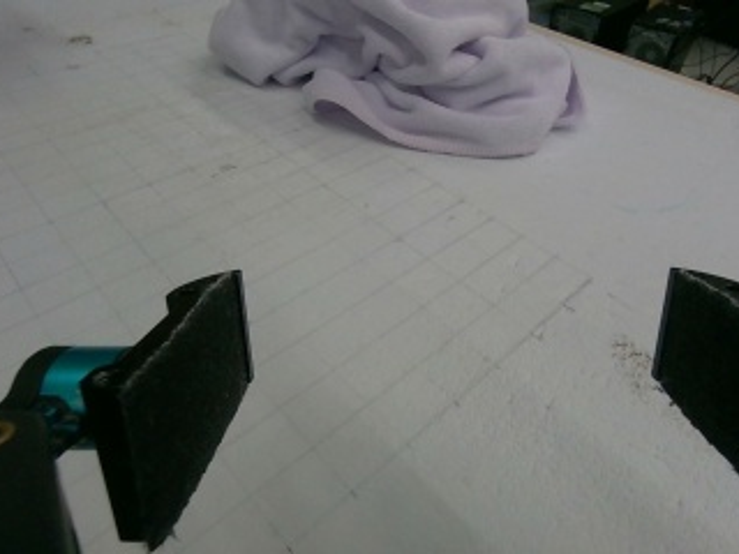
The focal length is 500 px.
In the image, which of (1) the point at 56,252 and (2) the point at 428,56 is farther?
(2) the point at 428,56

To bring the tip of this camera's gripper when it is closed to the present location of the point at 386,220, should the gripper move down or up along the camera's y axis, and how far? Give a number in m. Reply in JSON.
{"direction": "up", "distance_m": 0.037}

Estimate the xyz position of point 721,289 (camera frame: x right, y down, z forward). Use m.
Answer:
(0.060, 0.002, 0.081)

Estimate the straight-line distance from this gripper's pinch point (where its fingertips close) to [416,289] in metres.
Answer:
0.105

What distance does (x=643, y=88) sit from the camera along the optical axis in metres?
0.383

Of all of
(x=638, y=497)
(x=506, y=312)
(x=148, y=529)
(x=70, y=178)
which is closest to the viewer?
(x=148, y=529)

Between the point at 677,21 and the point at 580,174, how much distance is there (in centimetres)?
176.9

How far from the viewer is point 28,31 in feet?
1.390

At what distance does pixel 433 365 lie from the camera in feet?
0.614

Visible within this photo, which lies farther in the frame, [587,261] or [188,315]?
[587,261]

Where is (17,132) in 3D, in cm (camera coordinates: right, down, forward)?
(-20.6, -8.5, 30.4)

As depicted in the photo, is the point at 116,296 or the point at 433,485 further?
the point at 116,296

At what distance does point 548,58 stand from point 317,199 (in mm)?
178

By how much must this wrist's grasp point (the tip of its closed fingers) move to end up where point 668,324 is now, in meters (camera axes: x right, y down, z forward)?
(0.043, 0.001, -0.017)

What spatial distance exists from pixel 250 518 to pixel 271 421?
1.24 inches

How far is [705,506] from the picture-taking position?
14.8cm

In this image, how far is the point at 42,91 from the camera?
0.345m

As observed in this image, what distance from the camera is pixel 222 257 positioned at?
8.92 inches

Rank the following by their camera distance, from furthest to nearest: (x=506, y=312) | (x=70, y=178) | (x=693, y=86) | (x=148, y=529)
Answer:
(x=693, y=86)
(x=70, y=178)
(x=506, y=312)
(x=148, y=529)

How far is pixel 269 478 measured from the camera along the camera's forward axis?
15.5 cm

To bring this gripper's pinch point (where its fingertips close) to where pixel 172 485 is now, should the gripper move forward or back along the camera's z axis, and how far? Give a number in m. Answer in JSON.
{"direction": "back", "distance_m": 0.038}

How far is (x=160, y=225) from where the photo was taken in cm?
24.3

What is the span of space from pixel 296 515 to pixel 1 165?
0.255m

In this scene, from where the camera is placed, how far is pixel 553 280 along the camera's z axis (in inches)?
8.79

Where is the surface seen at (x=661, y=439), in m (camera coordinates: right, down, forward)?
(0.100, 0.056, 0.165)

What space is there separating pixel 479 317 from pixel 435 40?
0.163 metres

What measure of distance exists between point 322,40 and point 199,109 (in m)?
0.094
